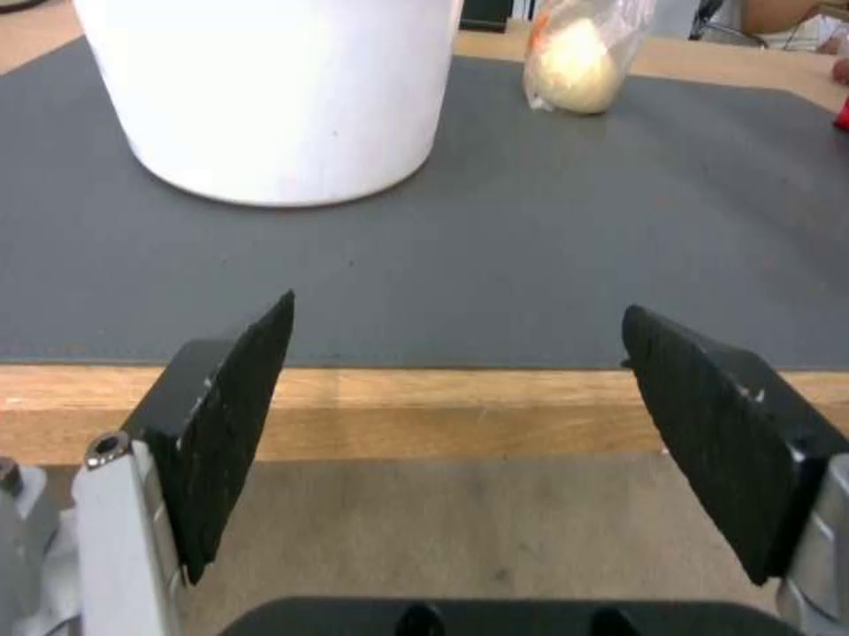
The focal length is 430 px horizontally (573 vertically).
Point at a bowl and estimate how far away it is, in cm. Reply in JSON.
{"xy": [266, 89], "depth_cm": 18.2}
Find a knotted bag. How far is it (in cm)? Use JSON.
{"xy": [574, 65], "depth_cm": 35.8}
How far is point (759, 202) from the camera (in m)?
0.293
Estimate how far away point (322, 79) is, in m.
0.185
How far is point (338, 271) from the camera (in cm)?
19.3
